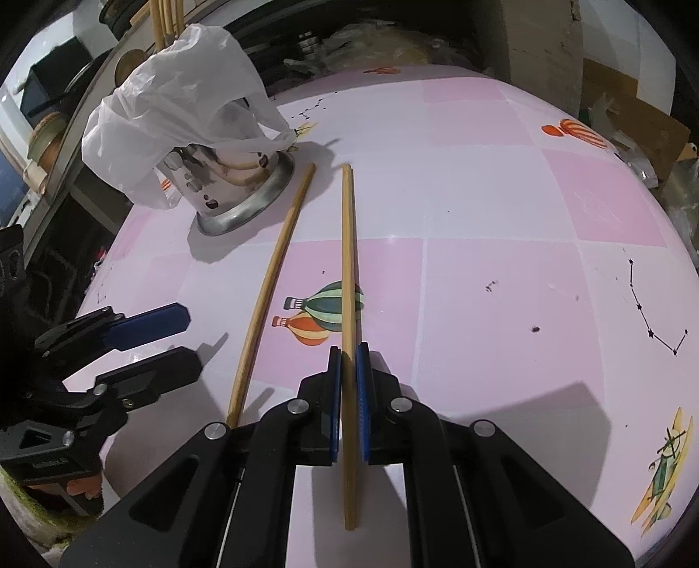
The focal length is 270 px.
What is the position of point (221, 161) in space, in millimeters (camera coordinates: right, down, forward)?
(-98, -101, 178)

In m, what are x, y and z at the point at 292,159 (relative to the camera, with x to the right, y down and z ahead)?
(-0.054, -0.128, 0.241)

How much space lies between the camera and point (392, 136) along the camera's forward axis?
0.709ft

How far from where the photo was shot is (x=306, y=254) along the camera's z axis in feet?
0.577

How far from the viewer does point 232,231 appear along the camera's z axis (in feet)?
0.718

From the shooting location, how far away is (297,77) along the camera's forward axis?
19.62 inches

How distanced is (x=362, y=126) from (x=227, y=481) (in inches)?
11.45

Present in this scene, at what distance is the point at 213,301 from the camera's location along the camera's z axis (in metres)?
0.184

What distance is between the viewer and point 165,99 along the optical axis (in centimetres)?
10.7

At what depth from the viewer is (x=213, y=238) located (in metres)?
0.225

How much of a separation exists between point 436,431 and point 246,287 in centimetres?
15.5

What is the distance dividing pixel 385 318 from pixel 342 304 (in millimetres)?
24

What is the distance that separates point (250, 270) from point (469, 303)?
14.6 cm

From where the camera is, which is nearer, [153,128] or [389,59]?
[153,128]

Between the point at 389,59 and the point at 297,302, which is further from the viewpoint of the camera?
the point at 389,59

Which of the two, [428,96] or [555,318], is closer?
[555,318]

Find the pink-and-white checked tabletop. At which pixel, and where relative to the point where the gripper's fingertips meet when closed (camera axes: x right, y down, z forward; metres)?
(502, 271), offset (0.083, -0.046, -0.002)

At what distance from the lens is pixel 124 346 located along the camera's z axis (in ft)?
0.364
